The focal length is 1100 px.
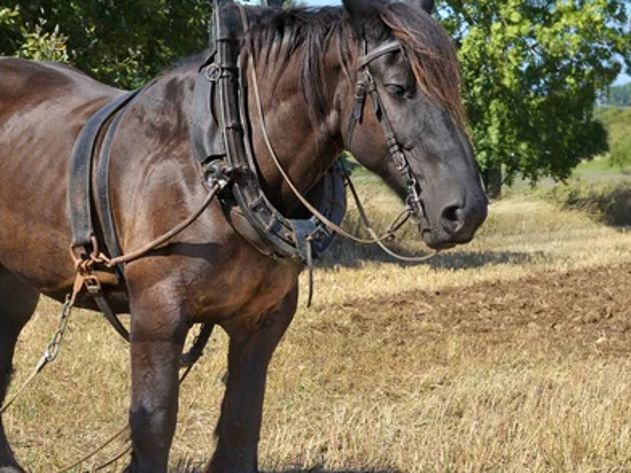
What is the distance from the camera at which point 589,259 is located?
17278mm

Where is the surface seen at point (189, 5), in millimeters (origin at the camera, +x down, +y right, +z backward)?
(-3114, -1705, -14872)

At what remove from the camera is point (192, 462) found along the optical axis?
5936 millimetres

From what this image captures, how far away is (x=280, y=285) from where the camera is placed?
4194 millimetres

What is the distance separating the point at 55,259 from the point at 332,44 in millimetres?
1563

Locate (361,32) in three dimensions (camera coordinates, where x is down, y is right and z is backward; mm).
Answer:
(-705, 159, -3836)

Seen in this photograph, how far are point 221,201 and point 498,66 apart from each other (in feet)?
59.2

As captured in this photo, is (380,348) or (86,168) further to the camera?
(380,348)

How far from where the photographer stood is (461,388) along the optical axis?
749cm

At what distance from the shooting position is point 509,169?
25831mm

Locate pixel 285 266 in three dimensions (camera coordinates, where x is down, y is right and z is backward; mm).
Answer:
(113, -113, -4153)

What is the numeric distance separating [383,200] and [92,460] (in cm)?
1651

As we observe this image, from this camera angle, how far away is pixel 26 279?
488 cm

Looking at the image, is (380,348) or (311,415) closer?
(311,415)

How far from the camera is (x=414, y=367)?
335 inches

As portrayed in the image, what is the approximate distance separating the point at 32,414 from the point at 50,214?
2.45 meters

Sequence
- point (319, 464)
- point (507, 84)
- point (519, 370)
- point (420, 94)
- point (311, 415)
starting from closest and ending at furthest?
point (420, 94)
point (319, 464)
point (311, 415)
point (519, 370)
point (507, 84)

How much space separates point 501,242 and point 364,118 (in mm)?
18401

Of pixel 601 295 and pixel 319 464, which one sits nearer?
pixel 319 464

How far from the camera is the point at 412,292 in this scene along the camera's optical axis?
13.0m

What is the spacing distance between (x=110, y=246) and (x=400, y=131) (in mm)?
1292

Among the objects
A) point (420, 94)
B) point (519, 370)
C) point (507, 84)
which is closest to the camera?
point (420, 94)

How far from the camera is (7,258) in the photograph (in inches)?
193
